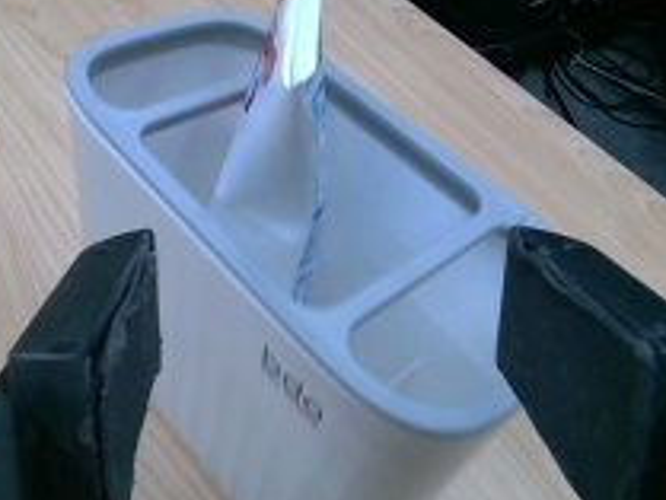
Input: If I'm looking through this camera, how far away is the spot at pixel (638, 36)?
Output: Looks like 1921mm.
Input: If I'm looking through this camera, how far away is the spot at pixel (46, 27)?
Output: Looks like 383mm.
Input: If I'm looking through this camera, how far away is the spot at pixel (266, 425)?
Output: Looks like 178mm.
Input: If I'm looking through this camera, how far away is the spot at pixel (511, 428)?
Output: Looks like 278mm.
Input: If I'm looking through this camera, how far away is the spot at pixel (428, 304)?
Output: Looks like 193mm.
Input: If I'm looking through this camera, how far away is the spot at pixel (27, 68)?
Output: Looks like 356mm.
